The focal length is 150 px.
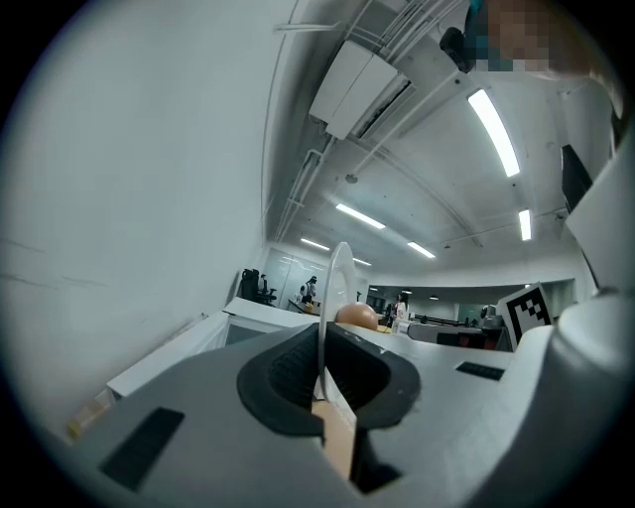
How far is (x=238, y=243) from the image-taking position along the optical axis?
1654mm

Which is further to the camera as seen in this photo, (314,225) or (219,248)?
(314,225)

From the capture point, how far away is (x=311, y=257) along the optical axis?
551.8cm

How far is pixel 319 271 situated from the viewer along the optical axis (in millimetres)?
5426

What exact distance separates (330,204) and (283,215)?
4.635ft

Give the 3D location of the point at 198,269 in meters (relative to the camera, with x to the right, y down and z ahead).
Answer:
(-0.774, 0.104, 0.809)

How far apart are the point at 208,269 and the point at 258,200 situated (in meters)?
1.188

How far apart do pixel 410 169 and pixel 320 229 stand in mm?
3940

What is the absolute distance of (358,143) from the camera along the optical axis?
1966 millimetres

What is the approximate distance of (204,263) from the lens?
877 millimetres

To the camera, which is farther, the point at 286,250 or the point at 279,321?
the point at 286,250

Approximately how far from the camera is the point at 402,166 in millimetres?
1981

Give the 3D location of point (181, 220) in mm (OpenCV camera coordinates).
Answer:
(-576, -136, 486)

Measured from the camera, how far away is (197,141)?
14.73 inches

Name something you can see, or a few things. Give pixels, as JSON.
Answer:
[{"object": "plate", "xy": [339, 281]}, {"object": "food", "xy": [355, 317]}]

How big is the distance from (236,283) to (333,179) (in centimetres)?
292.8

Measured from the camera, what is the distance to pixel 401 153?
1919 millimetres

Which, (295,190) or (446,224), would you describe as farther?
(446,224)
